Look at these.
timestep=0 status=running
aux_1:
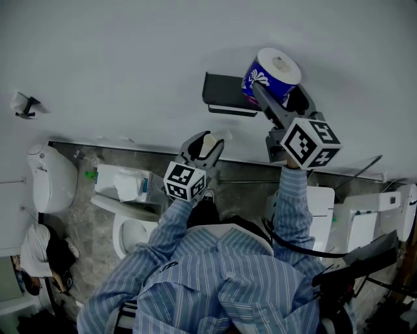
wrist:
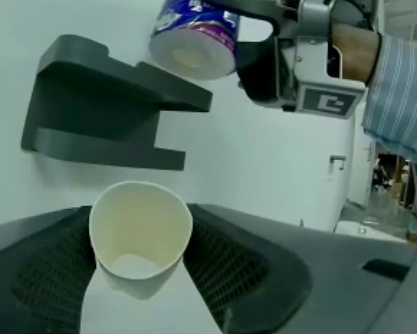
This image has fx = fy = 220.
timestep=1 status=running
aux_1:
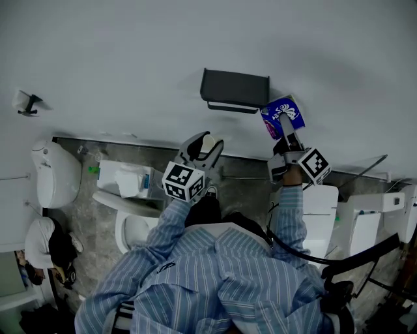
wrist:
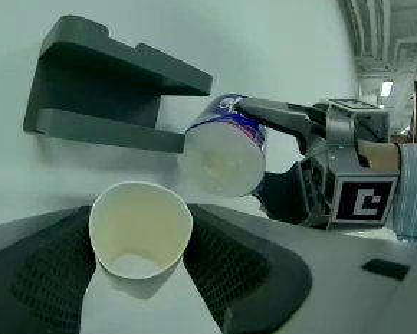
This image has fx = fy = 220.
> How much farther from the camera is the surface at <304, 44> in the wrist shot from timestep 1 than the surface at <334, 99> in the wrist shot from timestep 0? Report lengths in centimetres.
56.5
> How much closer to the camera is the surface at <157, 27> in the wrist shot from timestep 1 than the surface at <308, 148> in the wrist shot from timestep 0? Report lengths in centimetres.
71.1
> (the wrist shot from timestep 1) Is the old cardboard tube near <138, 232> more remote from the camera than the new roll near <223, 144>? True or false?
false
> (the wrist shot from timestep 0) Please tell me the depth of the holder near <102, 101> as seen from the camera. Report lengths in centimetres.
21.6
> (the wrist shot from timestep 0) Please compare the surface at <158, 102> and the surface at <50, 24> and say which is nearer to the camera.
surface at <50, 24>
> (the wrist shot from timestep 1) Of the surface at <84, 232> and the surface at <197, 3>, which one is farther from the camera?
surface at <197, 3>
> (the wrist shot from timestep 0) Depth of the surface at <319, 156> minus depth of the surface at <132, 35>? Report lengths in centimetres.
95.8
